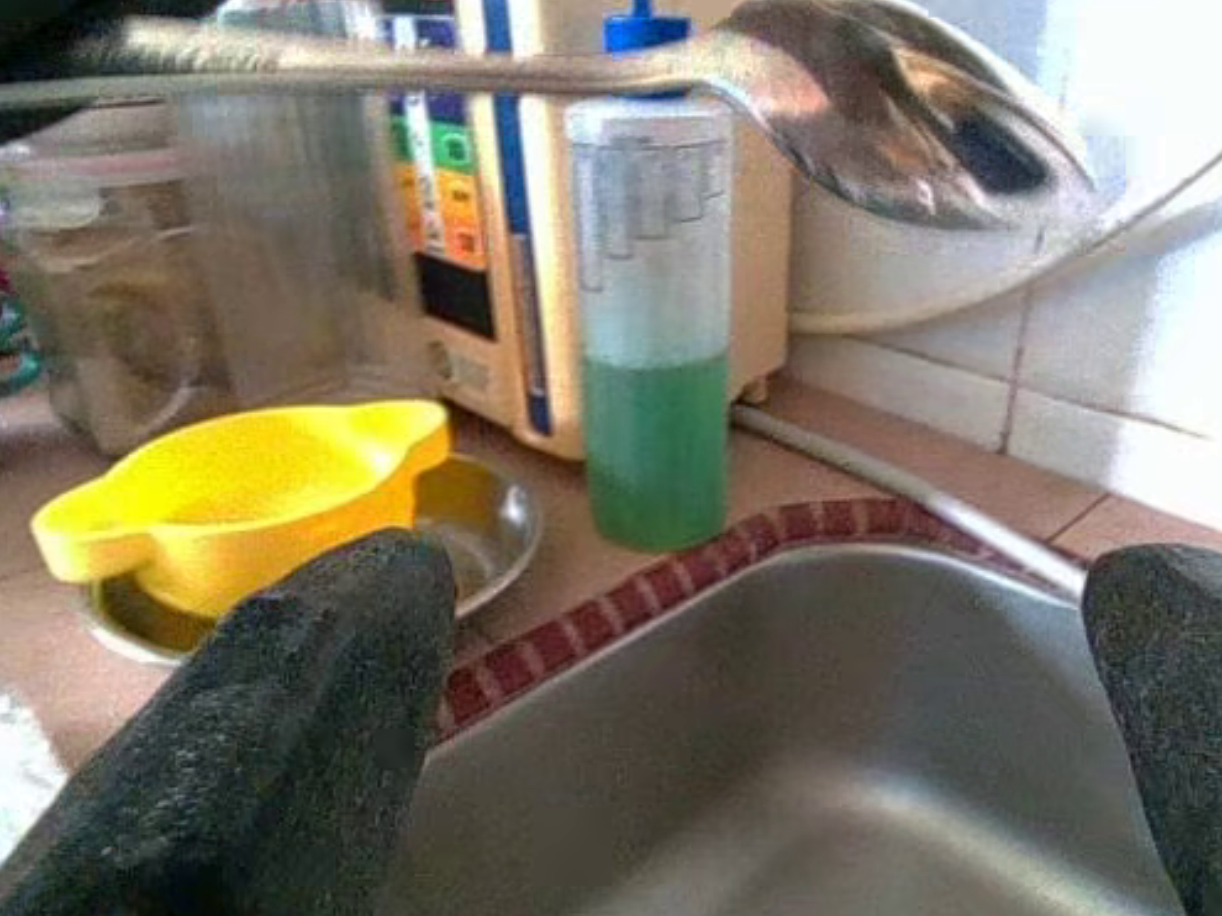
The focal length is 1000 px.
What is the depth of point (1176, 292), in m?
0.400
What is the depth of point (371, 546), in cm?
9.4
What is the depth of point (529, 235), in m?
0.400
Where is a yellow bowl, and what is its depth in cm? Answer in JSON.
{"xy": [223, 504], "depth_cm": 38.9}
